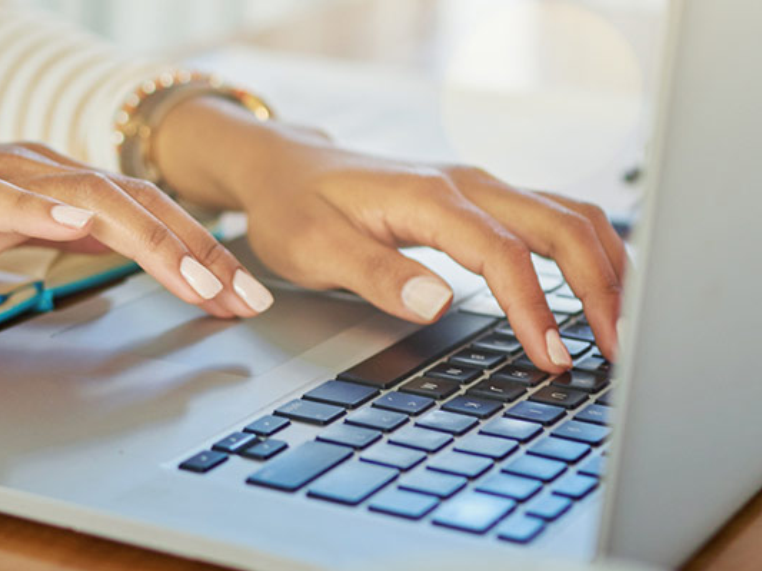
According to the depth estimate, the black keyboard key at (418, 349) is 723 millimeters from the camera.
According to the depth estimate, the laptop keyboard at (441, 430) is 634 millimeters from the camera.
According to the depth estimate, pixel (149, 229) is 737 millimeters from the camera.
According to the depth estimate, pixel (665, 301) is 519 millimeters from the camera.
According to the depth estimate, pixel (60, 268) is 813 millimeters from the camera.
